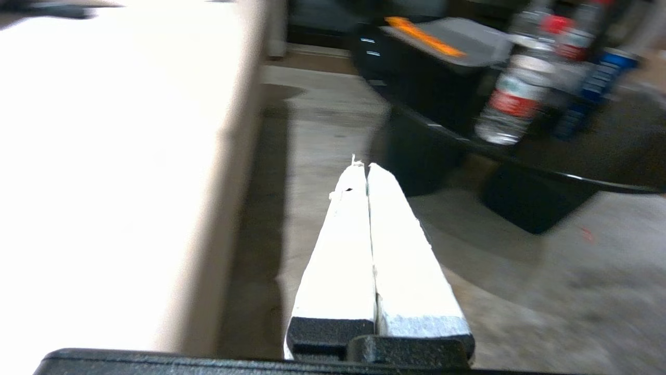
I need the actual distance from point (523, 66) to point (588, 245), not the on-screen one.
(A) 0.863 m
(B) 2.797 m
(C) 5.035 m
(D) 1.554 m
A
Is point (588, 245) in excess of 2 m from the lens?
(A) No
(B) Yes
A
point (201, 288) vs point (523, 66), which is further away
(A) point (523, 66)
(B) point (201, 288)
A
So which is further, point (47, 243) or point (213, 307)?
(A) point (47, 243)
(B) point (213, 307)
B
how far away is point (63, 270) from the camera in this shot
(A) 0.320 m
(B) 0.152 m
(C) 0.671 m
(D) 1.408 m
A
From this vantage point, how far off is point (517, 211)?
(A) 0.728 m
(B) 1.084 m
B
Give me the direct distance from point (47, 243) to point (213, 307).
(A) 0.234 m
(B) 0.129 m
A
